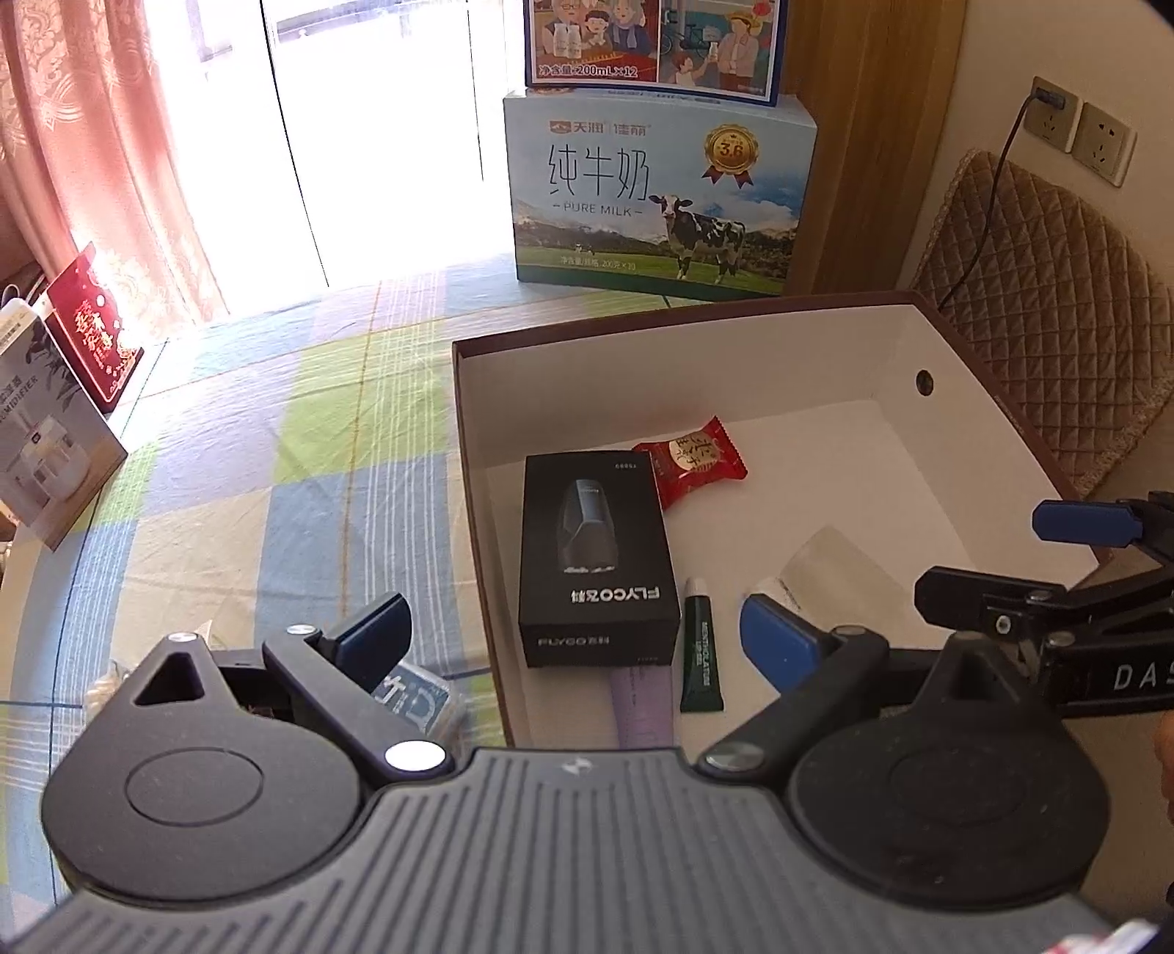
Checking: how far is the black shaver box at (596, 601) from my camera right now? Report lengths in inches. Depth: 10 inches.
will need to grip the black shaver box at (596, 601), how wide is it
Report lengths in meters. Probably around 0.08 meters.
